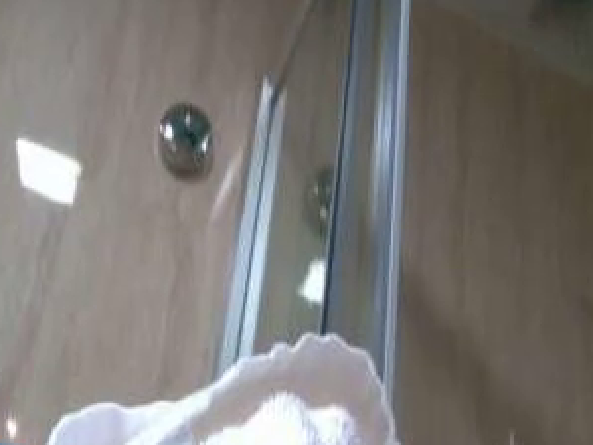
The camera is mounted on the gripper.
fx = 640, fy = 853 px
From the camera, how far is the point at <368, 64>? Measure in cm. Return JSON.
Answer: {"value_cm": 68}
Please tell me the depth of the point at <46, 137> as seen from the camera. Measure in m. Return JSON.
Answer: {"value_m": 0.99}
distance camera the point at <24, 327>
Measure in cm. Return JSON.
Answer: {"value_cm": 87}
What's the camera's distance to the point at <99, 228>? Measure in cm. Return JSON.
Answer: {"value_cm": 96}
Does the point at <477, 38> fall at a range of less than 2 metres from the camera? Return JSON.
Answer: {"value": true}
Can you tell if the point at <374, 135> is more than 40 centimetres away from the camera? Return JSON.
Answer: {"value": true}
